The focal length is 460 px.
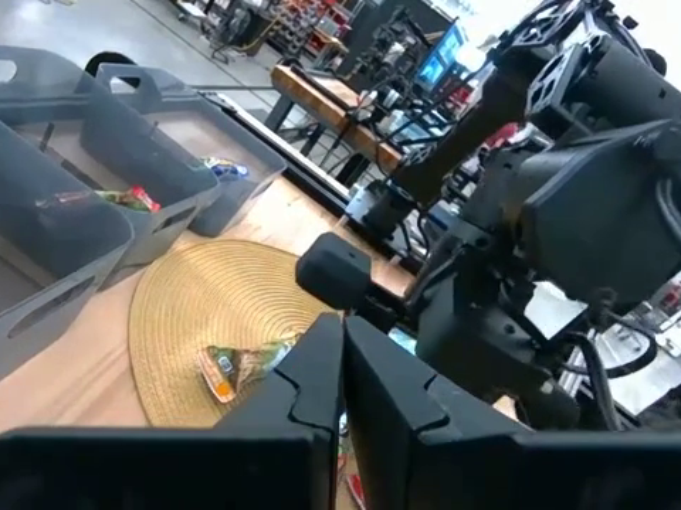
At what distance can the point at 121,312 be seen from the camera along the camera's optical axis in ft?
1.06

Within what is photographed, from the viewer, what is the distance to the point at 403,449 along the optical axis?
6.3cm

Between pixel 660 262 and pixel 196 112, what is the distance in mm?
670

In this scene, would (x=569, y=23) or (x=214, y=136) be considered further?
(x=214, y=136)

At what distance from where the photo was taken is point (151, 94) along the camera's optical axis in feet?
1.92

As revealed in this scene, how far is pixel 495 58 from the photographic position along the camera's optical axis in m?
0.48

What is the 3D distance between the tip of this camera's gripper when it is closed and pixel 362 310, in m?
0.17

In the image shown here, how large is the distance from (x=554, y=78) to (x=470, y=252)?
4.17 inches

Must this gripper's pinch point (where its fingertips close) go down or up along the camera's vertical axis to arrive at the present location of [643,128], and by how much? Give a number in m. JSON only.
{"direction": "up", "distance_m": 0.074}

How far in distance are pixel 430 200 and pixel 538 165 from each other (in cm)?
49.7

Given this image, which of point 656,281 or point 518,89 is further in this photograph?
point 518,89

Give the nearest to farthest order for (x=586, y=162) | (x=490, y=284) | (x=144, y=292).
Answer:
(x=586, y=162) < (x=490, y=284) < (x=144, y=292)

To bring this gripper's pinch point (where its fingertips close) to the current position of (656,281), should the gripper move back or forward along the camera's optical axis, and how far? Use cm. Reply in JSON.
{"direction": "forward", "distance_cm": 9.3}

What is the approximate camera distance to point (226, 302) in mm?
410

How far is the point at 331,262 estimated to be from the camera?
270 mm

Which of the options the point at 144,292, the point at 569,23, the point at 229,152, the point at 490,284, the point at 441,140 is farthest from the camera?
the point at 229,152

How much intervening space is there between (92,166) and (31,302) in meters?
0.30

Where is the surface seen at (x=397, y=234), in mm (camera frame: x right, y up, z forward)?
(98, 36, 812)

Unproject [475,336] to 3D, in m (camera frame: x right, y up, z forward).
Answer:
(0.065, -0.040, 0.228)

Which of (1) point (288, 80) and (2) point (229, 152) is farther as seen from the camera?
(1) point (288, 80)

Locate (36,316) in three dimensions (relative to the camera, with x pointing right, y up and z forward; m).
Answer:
(-0.146, -0.030, 0.209)

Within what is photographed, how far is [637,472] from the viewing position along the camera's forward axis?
3.7cm

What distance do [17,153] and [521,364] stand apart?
314mm

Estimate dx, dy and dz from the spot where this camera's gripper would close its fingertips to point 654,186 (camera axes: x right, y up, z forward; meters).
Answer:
(0.128, 0.049, 0.090)

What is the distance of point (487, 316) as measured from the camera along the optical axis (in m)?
0.24

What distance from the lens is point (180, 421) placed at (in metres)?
0.28

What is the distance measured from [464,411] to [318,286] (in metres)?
0.21
